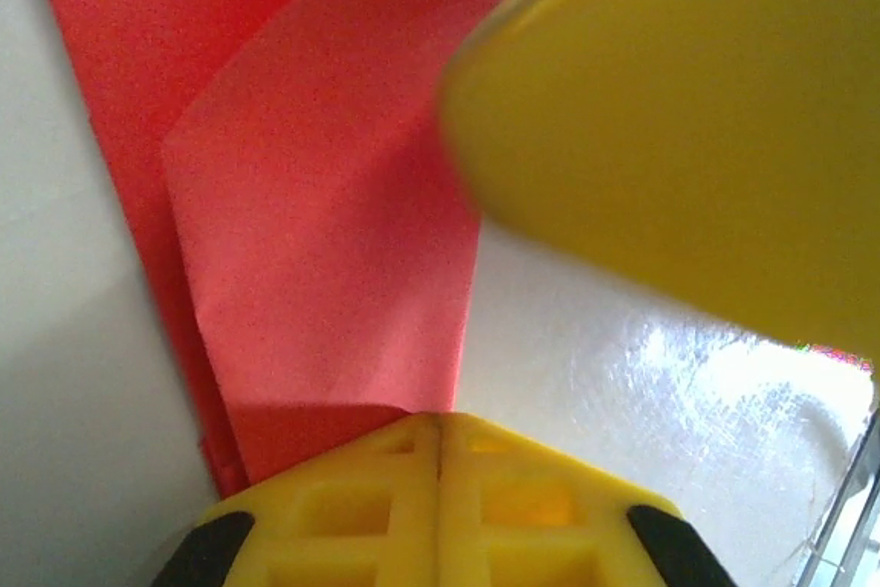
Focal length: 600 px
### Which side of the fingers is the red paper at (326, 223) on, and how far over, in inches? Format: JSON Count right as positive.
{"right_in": -0.6}

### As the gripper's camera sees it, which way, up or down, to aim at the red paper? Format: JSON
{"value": "up"}

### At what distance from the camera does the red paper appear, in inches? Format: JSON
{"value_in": 3.1}

